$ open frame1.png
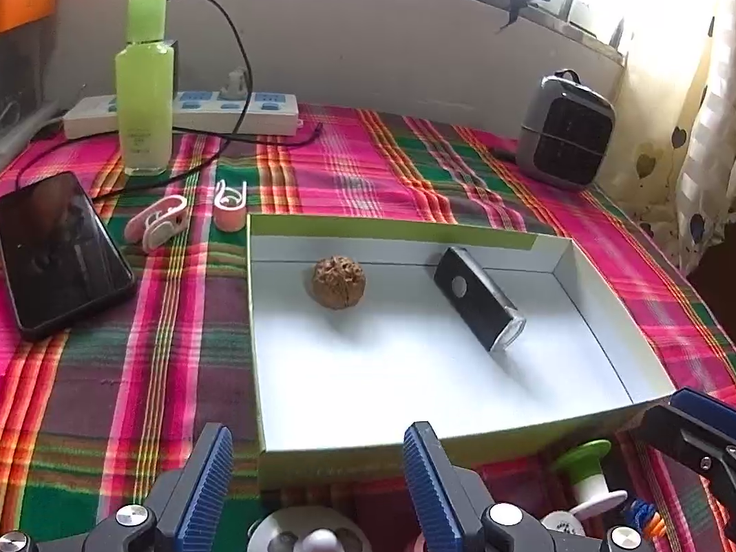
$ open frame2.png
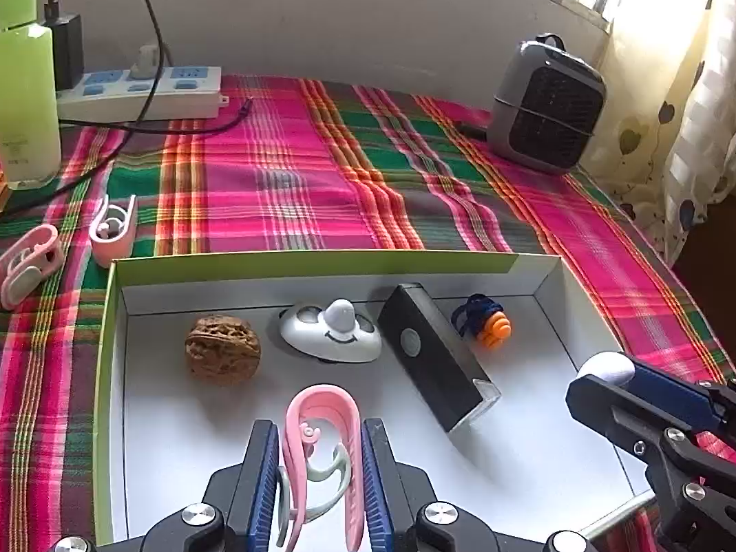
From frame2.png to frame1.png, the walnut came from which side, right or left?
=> left
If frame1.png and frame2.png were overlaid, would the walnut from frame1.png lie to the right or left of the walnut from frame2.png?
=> right
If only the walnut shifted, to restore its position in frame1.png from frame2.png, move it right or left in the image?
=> right
